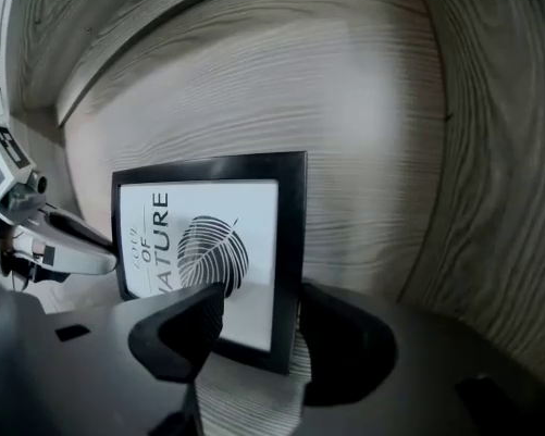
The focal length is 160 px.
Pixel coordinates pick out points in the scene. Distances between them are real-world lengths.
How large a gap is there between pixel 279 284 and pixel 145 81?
0.678 ft

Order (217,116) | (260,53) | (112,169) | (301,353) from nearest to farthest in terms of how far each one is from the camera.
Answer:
(260,53)
(217,116)
(301,353)
(112,169)

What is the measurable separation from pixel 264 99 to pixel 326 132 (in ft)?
0.142

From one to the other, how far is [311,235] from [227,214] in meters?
0.058

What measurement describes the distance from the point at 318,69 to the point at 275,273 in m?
0.124

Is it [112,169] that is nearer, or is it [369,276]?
[369,276]

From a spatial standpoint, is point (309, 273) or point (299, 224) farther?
point (309, 273)

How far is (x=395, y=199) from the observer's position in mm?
89

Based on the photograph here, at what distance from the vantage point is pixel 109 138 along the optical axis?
0.138 meters

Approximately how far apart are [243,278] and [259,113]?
0.107 metres

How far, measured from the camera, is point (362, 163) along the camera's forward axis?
0.087 m

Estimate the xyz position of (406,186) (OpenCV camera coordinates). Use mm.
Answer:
(81, -17, 84)

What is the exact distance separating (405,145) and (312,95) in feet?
0.198

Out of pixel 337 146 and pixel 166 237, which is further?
pixel 166 237

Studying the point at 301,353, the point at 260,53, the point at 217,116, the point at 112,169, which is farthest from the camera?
the point at 112,169

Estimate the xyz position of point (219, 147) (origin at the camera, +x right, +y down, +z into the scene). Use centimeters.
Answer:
(-3.8, -5.1, 10.8)

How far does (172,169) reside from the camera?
4.09 inches

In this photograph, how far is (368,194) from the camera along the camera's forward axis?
0.304 ft

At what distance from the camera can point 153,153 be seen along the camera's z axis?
127mm

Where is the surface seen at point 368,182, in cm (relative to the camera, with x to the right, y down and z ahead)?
(5.7, -2.0, 9.0)

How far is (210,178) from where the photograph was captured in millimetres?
99

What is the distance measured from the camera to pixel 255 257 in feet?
0.329

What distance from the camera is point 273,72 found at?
7.9 centimetres
